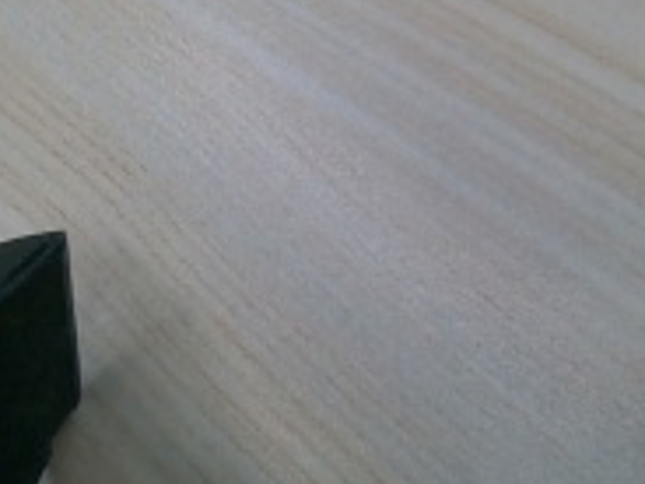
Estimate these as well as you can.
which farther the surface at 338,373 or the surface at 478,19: The surface at 478,19
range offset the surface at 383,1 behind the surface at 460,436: 3 centimetres
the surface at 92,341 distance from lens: 10 centimetres
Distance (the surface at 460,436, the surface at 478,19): 7 centimetres
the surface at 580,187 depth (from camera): 11 centimetres
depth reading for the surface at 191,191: 11 centimetres
